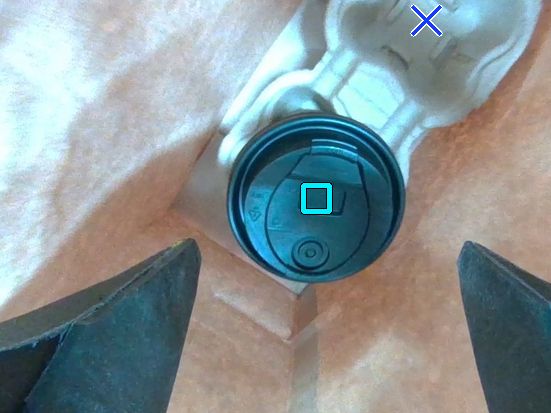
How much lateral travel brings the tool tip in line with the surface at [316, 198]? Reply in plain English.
Relative to the jaws, the side-to-side position of the surface at [316, 198] is 7 millimeters left.
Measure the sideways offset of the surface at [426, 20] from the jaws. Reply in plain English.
The left/right displacement of the surface at [426, 20] relative to the tool tip is 60 millimeters right.
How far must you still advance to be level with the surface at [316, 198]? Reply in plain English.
The approach-axis offset between the TCP and the surface at [316, 198] is 58 millimeters.
